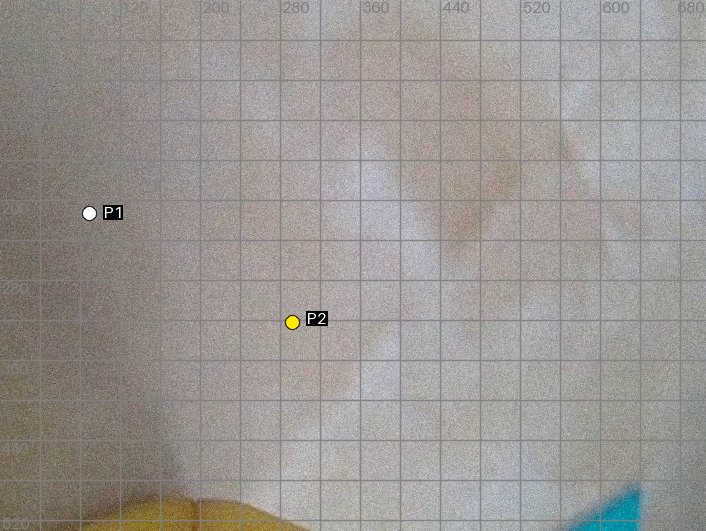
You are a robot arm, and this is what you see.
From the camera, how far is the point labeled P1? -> approximately 0.080 m
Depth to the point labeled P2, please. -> approximately 0.103 m
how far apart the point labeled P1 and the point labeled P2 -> approximately 0.030 m
